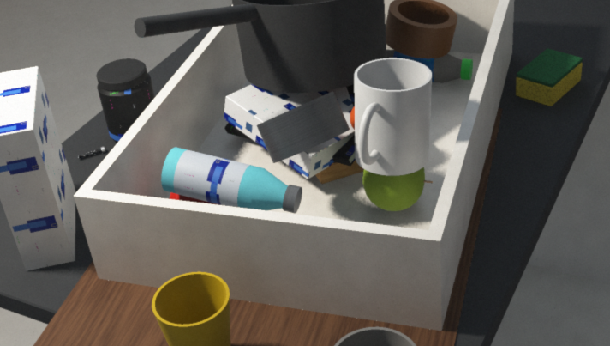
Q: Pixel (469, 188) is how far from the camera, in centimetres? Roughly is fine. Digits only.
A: 104
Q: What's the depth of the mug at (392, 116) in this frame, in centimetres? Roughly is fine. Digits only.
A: 97
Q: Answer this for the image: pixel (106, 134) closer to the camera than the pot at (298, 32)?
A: no
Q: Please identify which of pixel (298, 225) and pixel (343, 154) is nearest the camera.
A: pixel (298, 225)
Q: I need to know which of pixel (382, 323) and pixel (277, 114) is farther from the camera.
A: pixel (277, 114)
